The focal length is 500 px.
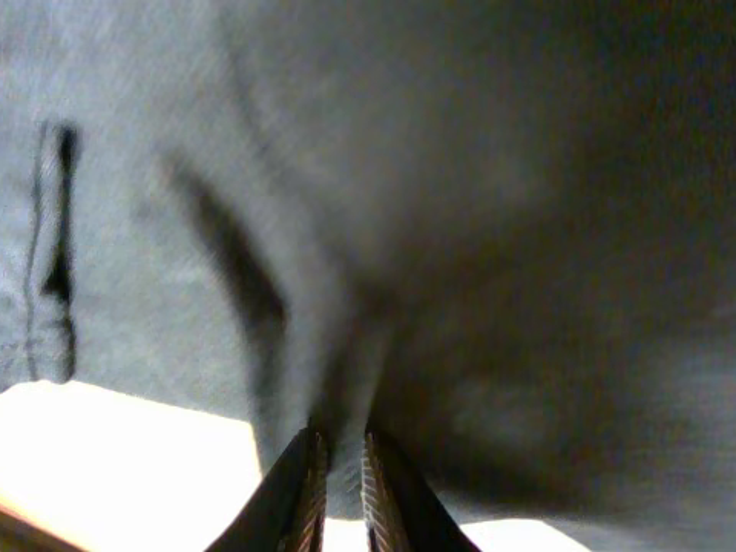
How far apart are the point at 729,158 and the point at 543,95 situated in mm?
25

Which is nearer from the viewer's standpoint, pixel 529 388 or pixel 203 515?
pixel 529 388

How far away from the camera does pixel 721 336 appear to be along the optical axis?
0.075m

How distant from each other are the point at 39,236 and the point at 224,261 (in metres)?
0.048

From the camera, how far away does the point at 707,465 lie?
0.086 meters

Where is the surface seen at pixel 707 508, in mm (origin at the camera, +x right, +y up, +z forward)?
(60, -41, 91)

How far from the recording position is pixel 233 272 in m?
0.096

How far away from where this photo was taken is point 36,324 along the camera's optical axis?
0.123 meters

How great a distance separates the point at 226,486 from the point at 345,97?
14.2cm

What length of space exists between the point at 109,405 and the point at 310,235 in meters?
0.124

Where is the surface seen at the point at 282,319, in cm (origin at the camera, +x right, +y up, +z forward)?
(-1.7, -0.9, 9.9)

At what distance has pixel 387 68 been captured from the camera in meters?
0.070

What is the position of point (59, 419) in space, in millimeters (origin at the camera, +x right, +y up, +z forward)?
(-122, -57, 189)

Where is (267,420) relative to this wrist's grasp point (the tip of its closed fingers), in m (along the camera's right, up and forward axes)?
(-0.018, 0.001, 0.018)

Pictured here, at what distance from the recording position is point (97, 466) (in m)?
0.199

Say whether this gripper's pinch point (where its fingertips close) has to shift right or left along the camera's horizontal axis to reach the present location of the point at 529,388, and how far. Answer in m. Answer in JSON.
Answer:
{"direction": "right", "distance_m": 0.033}

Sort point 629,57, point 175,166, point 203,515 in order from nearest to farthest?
point 629,57 → point 175,166 → point 203,515

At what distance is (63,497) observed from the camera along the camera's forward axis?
0.234 metres

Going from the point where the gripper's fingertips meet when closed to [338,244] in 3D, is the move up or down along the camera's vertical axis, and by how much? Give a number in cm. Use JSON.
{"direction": "up", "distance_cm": 4.0}

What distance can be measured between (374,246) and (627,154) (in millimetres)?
39

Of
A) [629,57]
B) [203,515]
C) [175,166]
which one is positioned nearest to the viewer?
[629,57]

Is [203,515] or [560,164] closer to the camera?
[560,164]

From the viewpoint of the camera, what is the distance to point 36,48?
3.15 inches

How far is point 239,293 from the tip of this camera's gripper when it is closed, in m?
0.037

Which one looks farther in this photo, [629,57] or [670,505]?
[670,505]

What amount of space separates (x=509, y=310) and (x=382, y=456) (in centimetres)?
3.2

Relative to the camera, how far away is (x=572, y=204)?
0.074 metres
